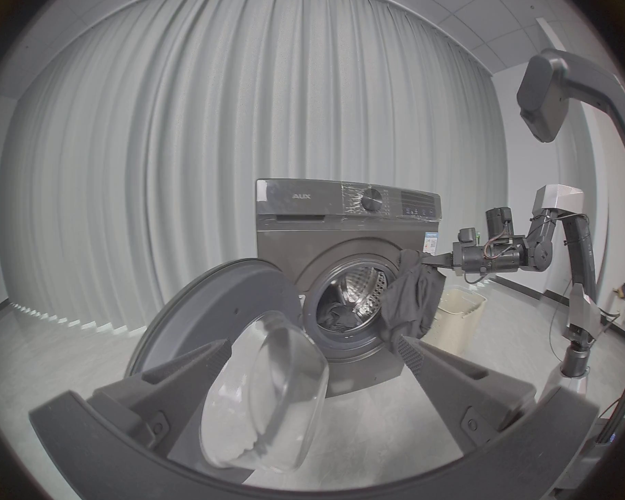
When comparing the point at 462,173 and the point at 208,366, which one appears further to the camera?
the point at 462,173

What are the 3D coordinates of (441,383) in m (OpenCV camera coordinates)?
(0.056, 0.058, 0.055)

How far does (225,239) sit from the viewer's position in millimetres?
902

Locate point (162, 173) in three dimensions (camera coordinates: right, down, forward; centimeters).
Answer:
(-77.6, -39.8, 70.7)

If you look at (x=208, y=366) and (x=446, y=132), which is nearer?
(x=208, y=366)

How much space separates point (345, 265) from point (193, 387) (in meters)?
0.469

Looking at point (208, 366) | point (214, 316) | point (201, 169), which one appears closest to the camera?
point (208, 366)

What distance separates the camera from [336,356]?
578mm

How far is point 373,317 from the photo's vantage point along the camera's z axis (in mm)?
667

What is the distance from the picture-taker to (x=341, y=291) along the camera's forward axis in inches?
33.65

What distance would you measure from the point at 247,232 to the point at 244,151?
0.431m

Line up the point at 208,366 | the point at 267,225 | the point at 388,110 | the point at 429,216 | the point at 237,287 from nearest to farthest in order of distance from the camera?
1. the point at 208,366
2. the point at 237,287
3. the point at 267,225
4. the point at 429,216
5. the point at 388,110

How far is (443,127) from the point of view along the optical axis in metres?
1.070

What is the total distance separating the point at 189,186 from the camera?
78.2cm

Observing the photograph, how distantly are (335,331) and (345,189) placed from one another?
517mm

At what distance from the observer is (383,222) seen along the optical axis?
1.603ft

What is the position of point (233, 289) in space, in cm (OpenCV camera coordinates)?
(-9.3, 4.6, 19.5)

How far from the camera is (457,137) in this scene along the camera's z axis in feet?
3.689

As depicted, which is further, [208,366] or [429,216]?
[429,216]

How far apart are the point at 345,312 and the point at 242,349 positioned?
556 mm

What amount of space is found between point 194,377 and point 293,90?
1.188m

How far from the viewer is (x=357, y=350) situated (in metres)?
0.593

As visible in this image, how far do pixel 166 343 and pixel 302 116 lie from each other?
112.9 cm
